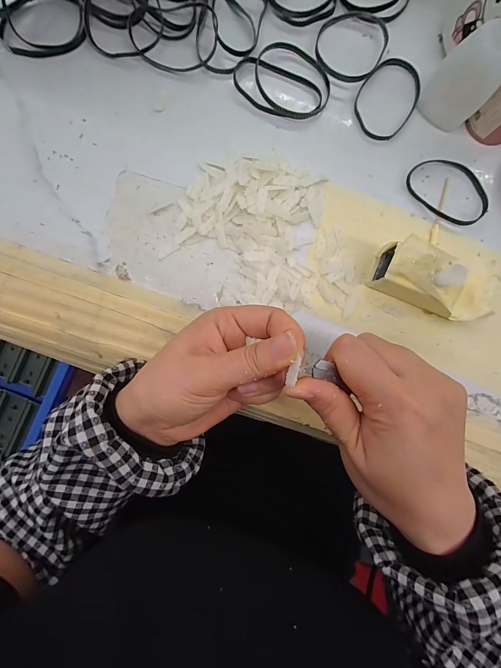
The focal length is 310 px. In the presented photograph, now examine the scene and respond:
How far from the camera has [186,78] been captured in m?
0.252

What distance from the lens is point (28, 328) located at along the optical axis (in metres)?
0.242

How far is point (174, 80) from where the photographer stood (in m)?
0.251

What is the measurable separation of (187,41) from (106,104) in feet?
0.273

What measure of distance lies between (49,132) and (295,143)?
0.197m

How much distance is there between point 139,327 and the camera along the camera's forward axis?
0.238 m

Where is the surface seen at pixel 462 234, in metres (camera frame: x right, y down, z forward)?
(0.178, -0.083, 0.261)

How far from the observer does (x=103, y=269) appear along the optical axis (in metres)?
0.248

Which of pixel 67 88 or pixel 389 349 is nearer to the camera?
pixel 389 349

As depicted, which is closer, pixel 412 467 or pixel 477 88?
pixel 412 467

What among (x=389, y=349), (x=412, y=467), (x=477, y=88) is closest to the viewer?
(x=412, y=467)

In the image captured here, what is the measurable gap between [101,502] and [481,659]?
0.265 meters

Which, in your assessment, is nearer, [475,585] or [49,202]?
[475,585]

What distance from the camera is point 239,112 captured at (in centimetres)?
25.3

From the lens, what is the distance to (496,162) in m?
0.264

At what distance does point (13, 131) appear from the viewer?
24.5cm

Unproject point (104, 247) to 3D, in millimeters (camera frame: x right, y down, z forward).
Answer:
(-117, -70, 249)

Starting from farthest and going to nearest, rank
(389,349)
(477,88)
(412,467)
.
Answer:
1. (477,88)
2. (389,349)
3. (412,467)

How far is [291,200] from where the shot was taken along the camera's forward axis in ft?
0.805

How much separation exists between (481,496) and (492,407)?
91 mm

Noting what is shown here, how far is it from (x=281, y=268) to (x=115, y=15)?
0.240 m

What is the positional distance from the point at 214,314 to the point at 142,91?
7.86 inches

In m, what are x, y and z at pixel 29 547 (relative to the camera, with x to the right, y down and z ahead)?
(-0.165, 0.159, 0.231)
